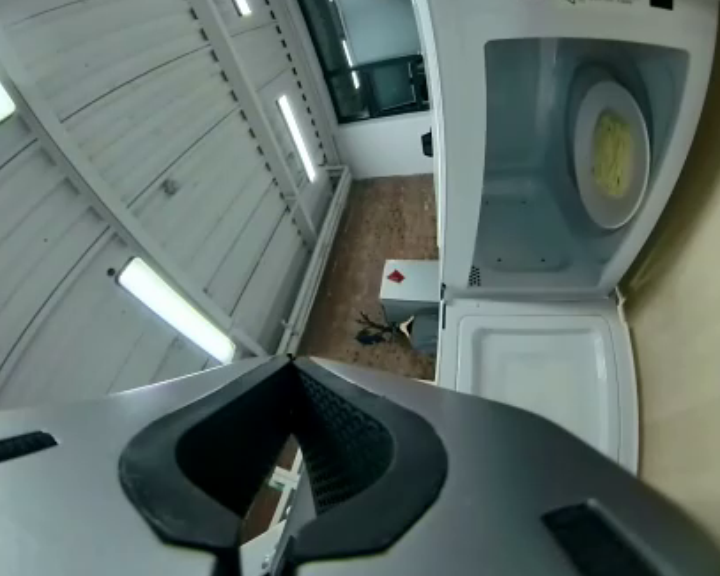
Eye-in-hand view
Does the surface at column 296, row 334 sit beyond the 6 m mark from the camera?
No

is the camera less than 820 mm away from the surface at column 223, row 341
No

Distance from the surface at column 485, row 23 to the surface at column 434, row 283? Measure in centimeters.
265.6 cm

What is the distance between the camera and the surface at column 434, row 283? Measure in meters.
2.683 m

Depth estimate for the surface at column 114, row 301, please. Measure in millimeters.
1334 mm

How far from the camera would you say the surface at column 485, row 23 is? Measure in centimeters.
10.6 cm

